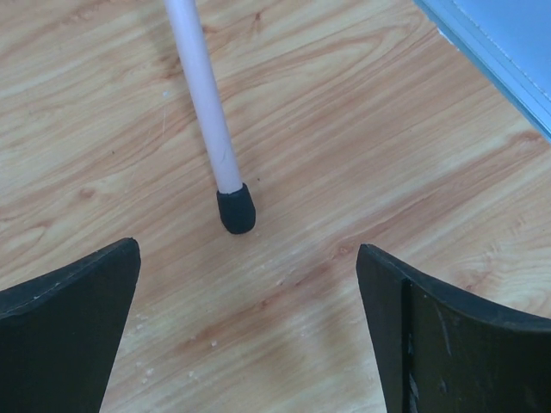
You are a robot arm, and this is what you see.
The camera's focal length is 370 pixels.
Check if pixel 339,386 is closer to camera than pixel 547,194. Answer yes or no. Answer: yes
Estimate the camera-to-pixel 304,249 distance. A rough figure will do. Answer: 21 cm
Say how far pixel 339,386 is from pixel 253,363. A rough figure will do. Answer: 5 cm
